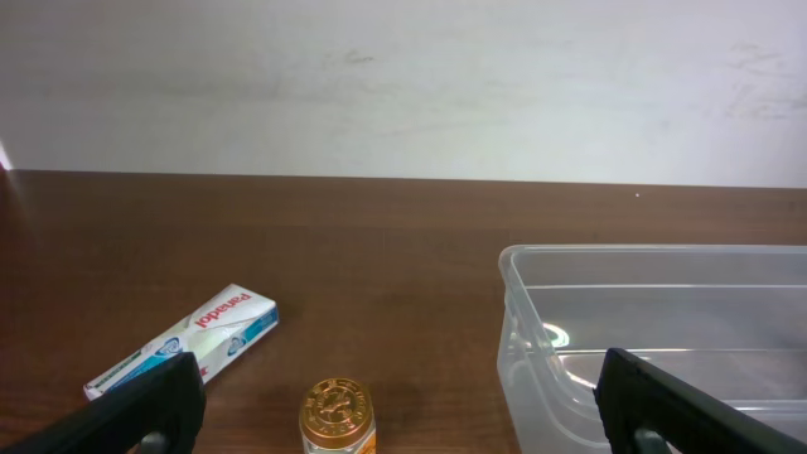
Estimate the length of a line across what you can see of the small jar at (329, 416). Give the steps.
Actual span: about 4.0 cm
Edges: (299, 416), (373, 416)
Span in the image = 373 - 299 = 74 px
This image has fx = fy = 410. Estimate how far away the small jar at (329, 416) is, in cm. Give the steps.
Distance from the camera = focal length * actual span / span in the image = 410 * 4.0 / 74 = 22.2 cm
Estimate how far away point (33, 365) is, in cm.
30.2
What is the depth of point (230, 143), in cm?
61.4
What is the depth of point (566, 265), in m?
0.292
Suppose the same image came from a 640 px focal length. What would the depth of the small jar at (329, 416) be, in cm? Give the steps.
Distance from the camera = focal length * actual span / span in the image = 640 * 4.0 / 74 = 34.6 cm
